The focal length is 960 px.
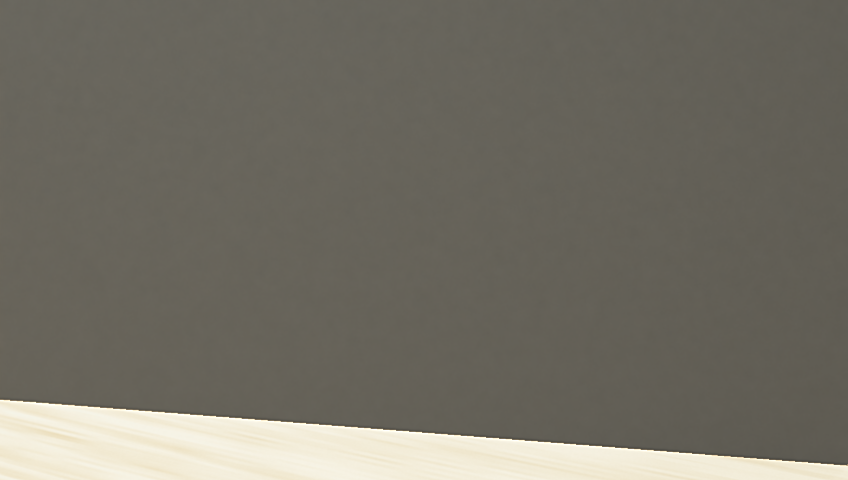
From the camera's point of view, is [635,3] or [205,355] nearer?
[635,3]

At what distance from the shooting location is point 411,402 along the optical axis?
0.388m

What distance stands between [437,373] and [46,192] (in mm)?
171

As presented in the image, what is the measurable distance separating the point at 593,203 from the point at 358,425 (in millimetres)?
139

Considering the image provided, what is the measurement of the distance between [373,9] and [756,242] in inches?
6.05

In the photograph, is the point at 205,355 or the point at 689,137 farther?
the point at 205,355

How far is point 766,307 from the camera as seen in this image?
341 mm

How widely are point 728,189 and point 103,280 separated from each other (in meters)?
0.247

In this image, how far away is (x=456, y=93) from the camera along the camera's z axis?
331 millimetres

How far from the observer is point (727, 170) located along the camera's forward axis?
323mm

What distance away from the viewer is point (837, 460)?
1.181 ft

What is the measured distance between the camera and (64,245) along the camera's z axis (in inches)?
15.38

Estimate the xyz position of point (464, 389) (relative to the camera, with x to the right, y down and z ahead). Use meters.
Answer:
(0.016, 0.059, 0.380)

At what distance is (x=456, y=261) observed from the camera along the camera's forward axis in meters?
0.358

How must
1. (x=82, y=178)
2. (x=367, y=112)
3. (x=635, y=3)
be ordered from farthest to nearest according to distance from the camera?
1. (x=82, y=178)
2. (x=367, y=112)
3. (x=635, y=3)

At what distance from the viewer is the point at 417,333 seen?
0.374m

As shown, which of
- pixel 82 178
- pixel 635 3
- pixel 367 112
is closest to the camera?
pixel 635 3

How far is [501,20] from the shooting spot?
318mm

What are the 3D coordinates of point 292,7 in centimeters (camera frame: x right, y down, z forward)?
(-4.5, -8.0, 33.0)

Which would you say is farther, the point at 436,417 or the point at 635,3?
the point at 436,417

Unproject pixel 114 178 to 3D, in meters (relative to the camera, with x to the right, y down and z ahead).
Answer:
(-0.120, -0.024, 0.373)

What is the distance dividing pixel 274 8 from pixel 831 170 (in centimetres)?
19.5

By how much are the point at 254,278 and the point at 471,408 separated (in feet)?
0.330
